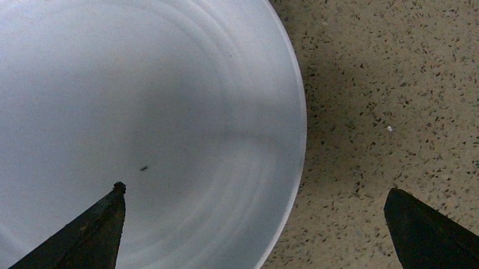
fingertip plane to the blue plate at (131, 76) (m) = 0.09
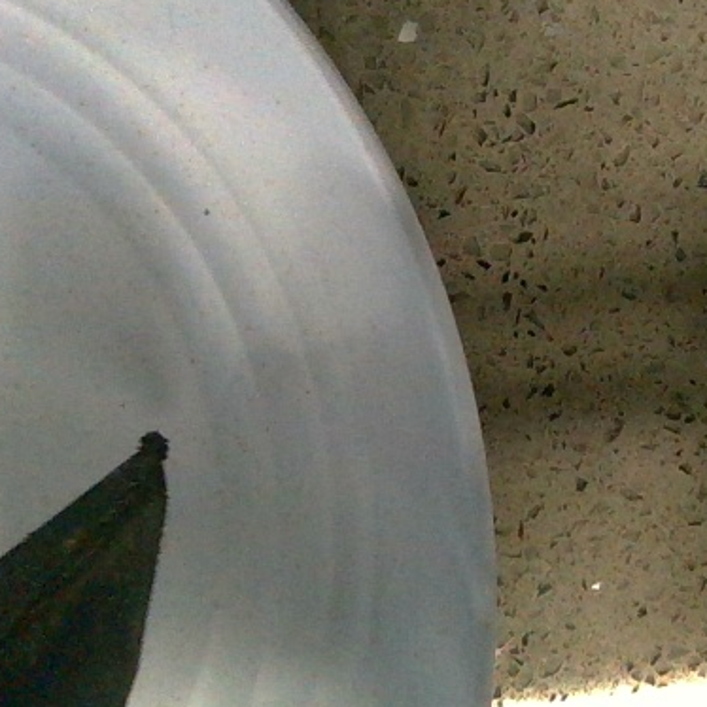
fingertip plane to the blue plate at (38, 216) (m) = 0.03
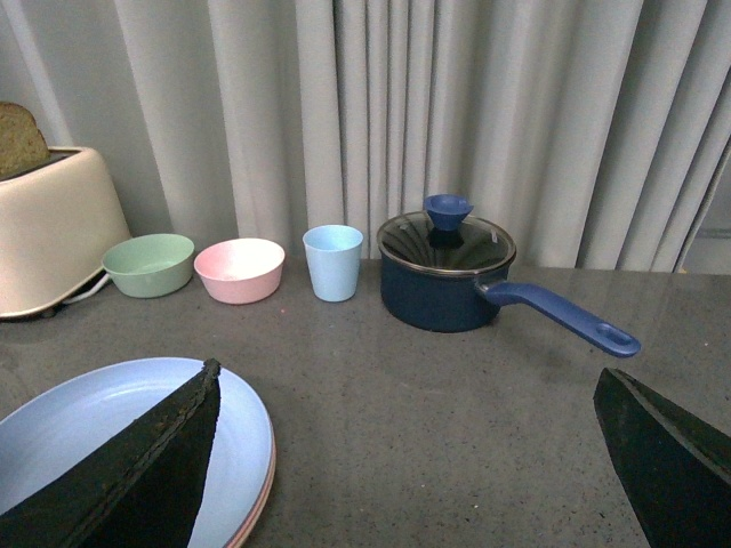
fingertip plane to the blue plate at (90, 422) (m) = 0.21
